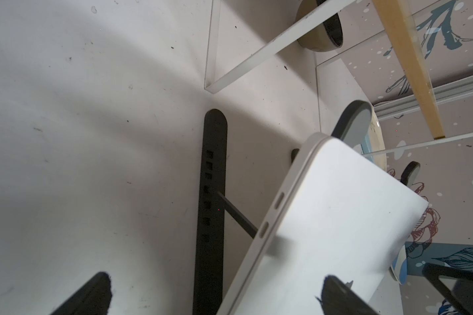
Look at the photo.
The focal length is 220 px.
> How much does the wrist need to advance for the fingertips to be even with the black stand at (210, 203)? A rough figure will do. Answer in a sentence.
The gripper's remaining advance to be level with the black stand at (210, 203) is 4 inches.
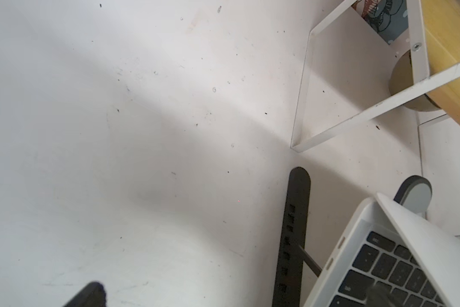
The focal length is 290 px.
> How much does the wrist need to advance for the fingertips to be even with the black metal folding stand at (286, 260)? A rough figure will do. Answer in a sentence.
The gripper's remaining advance to be level with the black metal folding stand at (286, 260) is 5 inches.
